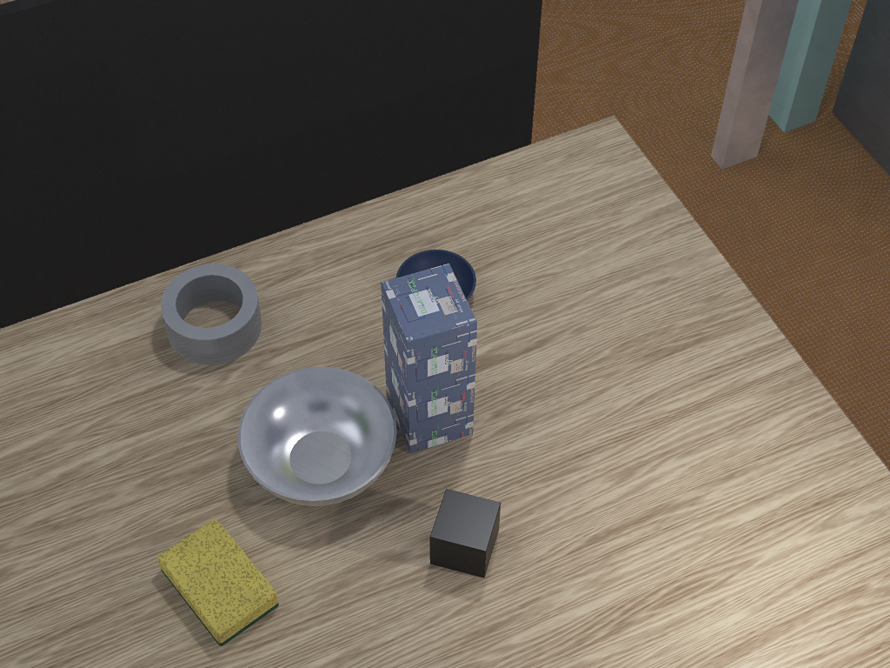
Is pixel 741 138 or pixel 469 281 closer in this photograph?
pixel 469 281

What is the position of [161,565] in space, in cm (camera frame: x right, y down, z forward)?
(-28.7, 23.4, 140.5)

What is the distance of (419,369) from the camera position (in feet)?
4.56

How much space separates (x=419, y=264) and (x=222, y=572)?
0.46 meters

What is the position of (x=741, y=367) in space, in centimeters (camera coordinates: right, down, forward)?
(33.8, 3.8, 158.0)

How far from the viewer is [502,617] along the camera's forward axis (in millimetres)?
1395

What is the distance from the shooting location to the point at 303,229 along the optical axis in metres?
1.70

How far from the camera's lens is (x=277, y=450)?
150.3 cm

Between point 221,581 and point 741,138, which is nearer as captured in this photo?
point 221,581

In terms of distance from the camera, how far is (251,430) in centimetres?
148.6

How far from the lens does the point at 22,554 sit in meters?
1.43

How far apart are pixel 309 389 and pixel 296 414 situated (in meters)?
0.03

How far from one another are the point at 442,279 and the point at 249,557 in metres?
0.35

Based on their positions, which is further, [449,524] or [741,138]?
[741,138]

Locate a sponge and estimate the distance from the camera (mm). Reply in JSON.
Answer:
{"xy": [218, 582], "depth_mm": 1385}

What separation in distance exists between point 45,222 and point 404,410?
25.32 inches

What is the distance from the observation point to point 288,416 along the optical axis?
1520 millimetres

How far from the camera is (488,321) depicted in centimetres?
161.8
